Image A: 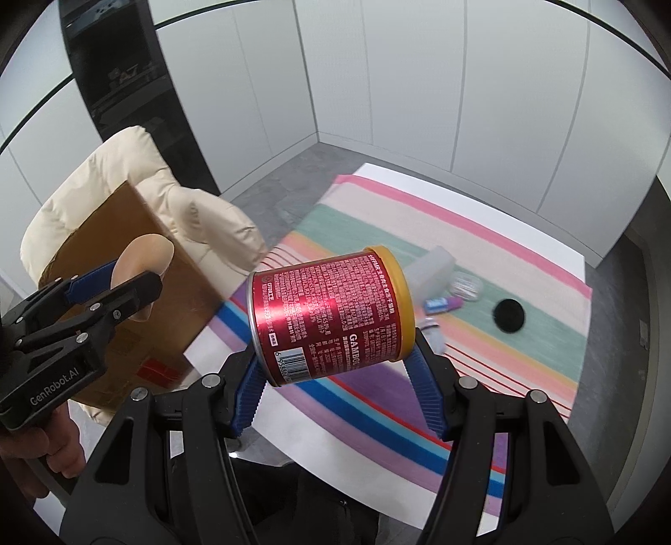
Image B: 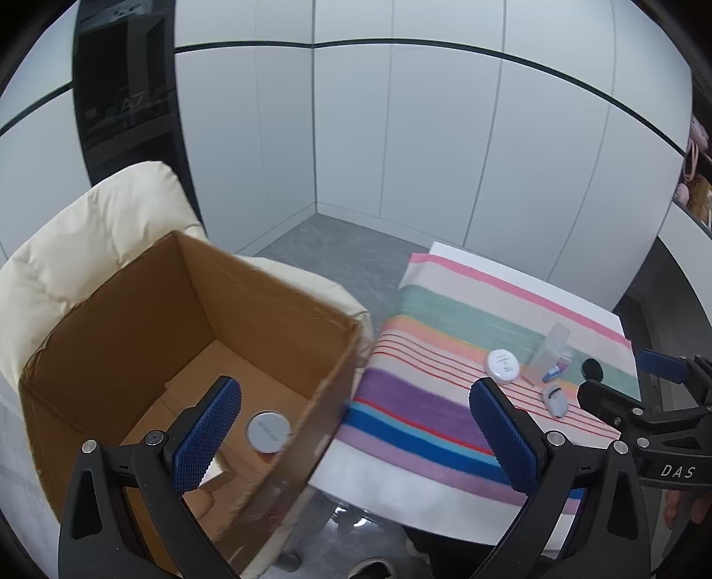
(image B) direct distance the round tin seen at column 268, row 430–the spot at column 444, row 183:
1198 mm
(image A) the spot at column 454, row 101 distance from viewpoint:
842 mm
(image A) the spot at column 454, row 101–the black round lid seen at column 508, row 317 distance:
958 mm
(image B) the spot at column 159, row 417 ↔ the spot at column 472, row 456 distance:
447 mm
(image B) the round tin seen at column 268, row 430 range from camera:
278 mm
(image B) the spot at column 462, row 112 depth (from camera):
861 mm
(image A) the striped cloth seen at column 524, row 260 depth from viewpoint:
368 mm
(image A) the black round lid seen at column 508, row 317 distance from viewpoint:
307 mm
